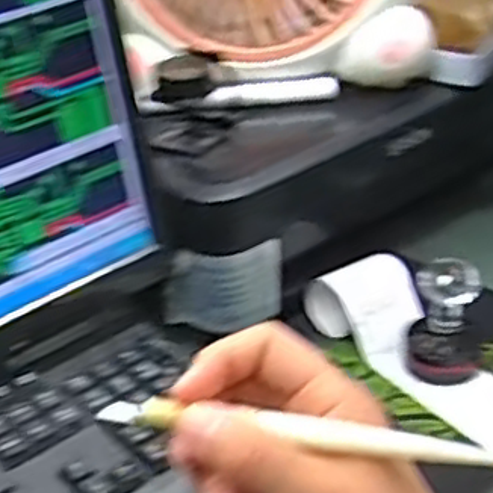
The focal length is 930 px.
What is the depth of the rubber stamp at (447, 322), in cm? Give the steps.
Endpoints: (448, 258), (444, 385)
Actual size ≈ 8.2 cm
Size in the image = √((448 - 444)² + (385 - 258)²) = 127 px
Depth = focal length × actual size / size in the image = 930 × 8.2 / 127 = 60.0 cm
